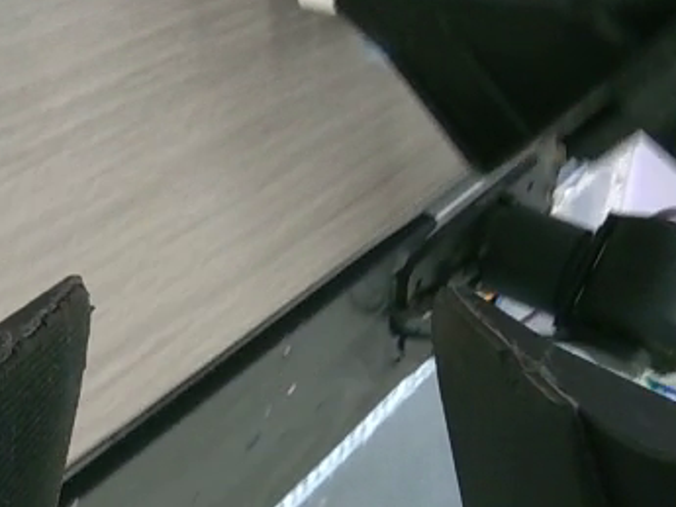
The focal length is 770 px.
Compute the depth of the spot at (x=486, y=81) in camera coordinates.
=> 24.2 cm
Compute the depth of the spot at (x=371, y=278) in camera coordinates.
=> 42.2 cm
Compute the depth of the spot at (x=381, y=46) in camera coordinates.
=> 25.6 cm
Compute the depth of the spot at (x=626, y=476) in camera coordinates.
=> 7.6 cm
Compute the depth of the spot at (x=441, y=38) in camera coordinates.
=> 24.3 cm
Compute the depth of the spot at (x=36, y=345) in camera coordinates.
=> 11.3 cm
